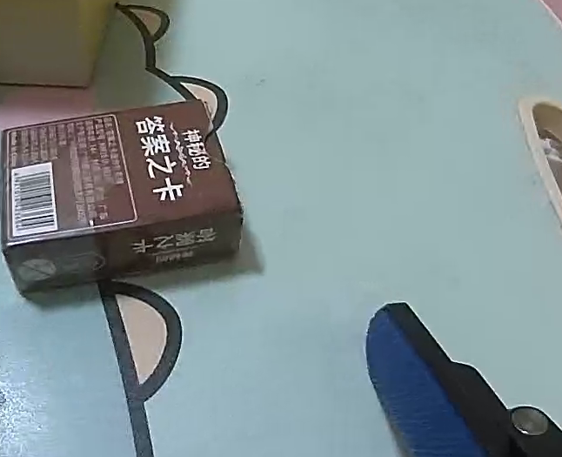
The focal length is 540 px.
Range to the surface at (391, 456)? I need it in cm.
11.3cm
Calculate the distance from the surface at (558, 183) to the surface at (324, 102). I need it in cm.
9.3cm
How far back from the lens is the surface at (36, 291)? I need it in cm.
12.0cm
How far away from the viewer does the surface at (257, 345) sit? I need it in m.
0.124m
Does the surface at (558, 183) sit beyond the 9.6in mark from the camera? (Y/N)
N
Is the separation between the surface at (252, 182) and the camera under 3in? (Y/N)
N
